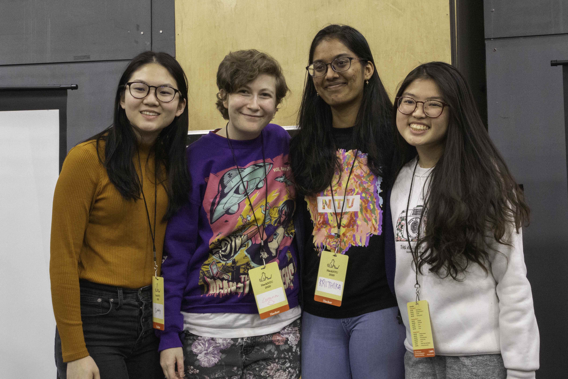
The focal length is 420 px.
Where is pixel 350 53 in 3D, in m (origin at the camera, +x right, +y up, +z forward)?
(0.25, 0.51, 1.56)

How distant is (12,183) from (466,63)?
288 cm

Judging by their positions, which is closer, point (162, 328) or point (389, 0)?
point (162, 328)

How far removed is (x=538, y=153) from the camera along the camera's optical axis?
2.30 m

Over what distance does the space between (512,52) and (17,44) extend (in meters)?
2.94

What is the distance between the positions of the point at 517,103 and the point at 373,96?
121cm

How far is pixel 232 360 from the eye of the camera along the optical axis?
1407 mm

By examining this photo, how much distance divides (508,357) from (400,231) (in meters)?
0.45

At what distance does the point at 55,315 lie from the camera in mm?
1249

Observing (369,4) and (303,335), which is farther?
(369,4)

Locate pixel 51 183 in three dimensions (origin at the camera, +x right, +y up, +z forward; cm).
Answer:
(-144, 4, 260)

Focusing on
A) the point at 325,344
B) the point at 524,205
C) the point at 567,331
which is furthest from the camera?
the point at 567,331

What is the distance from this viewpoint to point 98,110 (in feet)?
8.39

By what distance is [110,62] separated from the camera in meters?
2.57

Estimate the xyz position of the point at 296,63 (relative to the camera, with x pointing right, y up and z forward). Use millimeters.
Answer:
(73, 718, 2393)

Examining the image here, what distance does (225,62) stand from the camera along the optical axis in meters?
1.52

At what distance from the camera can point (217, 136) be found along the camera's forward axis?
1.57m

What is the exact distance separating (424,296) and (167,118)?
1.04 metres

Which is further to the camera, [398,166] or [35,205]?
[35,205]

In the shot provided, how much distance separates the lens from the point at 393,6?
91.0 inches

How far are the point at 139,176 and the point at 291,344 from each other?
2.61ft

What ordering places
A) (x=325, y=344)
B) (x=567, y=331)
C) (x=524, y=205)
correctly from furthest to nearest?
(x=567, y=331)
(x=325, y=344)
(x=524, y=205)

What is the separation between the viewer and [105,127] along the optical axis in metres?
2.55
